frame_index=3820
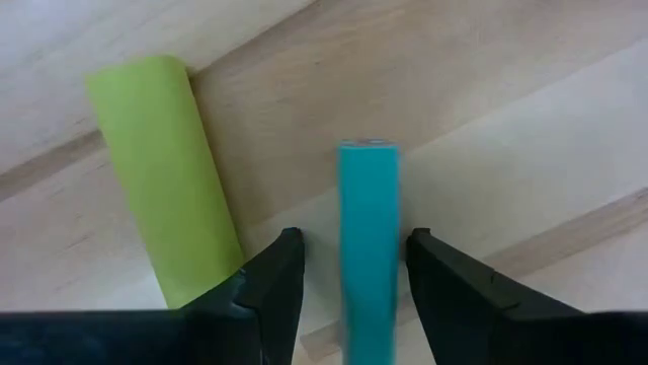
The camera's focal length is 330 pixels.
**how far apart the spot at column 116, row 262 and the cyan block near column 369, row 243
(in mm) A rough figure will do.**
83 mm

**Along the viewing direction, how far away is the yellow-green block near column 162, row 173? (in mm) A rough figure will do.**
85 mm

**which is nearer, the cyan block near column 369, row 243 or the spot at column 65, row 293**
the cyan block near column 369, row 243

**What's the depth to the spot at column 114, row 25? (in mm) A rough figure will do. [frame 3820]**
90 mm

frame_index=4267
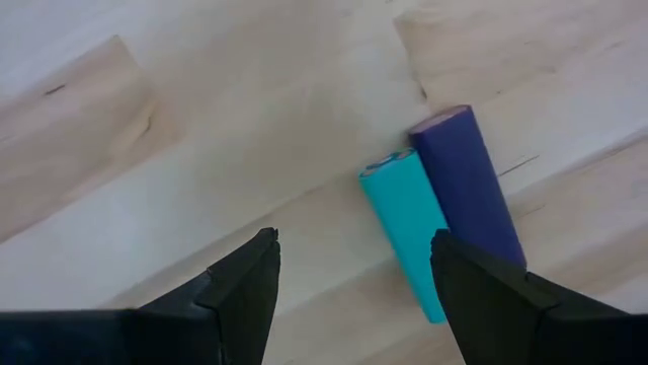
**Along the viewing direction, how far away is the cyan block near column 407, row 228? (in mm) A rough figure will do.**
131 mm

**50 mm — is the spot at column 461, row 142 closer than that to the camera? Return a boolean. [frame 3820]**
false

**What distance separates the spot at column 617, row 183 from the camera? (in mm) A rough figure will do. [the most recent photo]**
147 mm

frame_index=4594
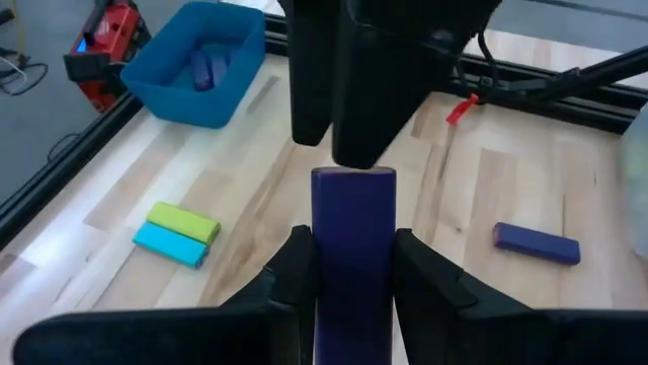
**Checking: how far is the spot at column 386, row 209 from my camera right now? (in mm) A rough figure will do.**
91 mm

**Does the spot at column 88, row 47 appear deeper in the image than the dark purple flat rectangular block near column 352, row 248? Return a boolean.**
true

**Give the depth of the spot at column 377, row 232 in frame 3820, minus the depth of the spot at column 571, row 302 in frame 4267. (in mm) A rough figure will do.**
25 mm

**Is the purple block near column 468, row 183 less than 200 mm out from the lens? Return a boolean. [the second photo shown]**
true

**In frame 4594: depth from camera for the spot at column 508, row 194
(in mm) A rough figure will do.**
368 mm

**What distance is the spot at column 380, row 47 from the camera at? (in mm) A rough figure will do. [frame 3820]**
90 mm

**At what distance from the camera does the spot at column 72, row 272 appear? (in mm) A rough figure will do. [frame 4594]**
324 mm

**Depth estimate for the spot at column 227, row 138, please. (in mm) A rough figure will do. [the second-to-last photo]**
131 mm

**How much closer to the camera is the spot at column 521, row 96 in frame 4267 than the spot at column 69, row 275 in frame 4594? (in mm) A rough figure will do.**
189 mm

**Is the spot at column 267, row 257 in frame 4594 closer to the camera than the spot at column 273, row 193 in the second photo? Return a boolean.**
false

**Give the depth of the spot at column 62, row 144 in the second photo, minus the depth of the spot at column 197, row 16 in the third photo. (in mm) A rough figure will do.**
-365 mm

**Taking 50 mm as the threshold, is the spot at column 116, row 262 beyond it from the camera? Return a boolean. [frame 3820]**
true

